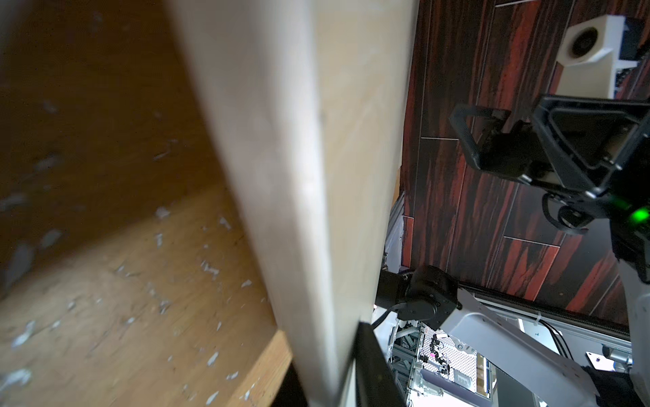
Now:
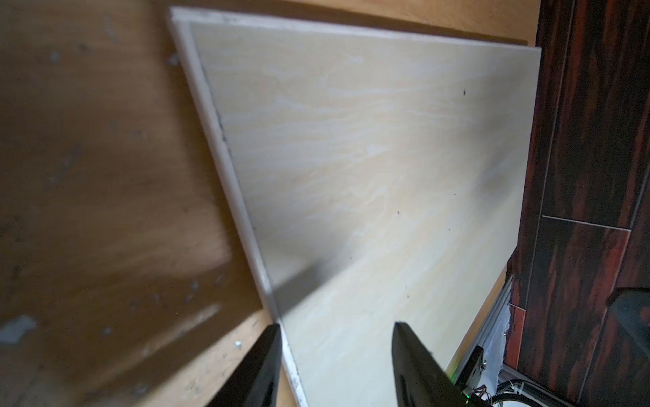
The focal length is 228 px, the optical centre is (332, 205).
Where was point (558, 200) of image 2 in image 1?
[430, 124]
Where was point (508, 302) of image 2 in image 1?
[402, 213]
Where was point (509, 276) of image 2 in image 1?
[401, 192]
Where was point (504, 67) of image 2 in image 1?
out of view
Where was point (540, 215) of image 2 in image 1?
[420, 137]
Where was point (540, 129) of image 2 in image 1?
[418, 63]
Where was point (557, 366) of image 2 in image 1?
[433, 254]
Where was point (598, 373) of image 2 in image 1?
[456, 250]
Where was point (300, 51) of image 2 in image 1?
out of view
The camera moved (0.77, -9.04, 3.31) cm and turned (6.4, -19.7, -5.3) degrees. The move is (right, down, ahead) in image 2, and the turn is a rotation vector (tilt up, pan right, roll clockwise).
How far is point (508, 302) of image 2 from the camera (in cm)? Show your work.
Match in image 1: (402, 213)
Lens distortion: small, but non-square pixels can throw off triangulation
Depth ≈ 53.8 cm
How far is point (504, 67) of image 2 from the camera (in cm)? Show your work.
Match in image 1: out of view, so can't triangulate
Depth ≈ 23.7 cm
